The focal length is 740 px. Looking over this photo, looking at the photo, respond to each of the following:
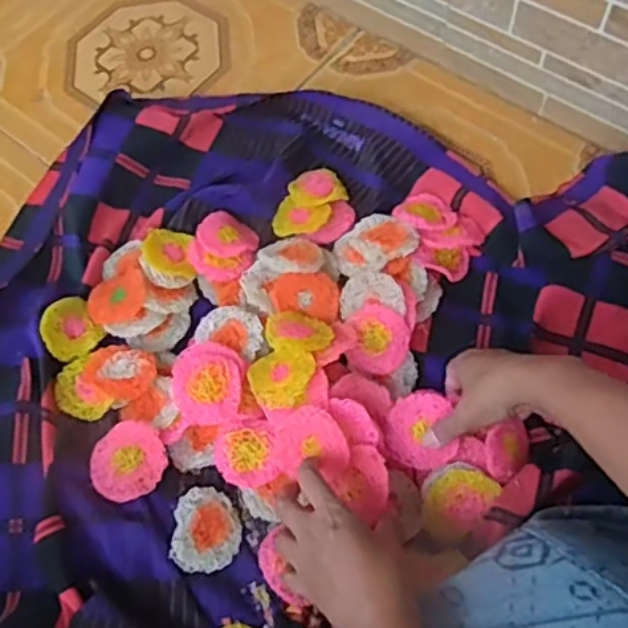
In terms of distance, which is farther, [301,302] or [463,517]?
[301,302]

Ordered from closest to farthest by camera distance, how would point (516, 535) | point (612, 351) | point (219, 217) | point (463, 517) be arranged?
1. point (516, 535)
2. point (463, 517)
3. point (612, 351)
4. point (219, 217)

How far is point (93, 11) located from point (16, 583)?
0.695 meters

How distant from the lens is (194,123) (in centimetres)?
82.1

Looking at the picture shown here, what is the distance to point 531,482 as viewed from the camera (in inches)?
24.09

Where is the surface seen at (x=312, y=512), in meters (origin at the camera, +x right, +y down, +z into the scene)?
(-0.002, 0.151, 0.583)

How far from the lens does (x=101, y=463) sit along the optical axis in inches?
25.49

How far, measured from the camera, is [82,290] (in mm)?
739

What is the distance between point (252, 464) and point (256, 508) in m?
0.038

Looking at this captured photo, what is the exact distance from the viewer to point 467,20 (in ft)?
2.569

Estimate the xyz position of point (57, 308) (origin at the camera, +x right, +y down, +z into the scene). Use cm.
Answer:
(-25.2, -0.6, 71.5)

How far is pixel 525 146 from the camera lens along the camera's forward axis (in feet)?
2.649

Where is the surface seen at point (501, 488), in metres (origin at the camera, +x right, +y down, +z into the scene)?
(0.151, 0.140, 0.619)

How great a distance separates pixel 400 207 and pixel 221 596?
0.407 meters

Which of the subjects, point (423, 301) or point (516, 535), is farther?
point (423, 301)

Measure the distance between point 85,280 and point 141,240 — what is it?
71 millimetres

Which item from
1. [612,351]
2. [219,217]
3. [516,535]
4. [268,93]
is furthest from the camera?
[268,93]

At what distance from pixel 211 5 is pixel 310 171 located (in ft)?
1.010

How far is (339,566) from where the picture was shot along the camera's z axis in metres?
0.542

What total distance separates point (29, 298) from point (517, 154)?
538 millimetres

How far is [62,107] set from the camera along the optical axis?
2.867ft

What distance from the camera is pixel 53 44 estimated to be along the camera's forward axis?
3.010 feet

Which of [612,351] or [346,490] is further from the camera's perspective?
[612,351]
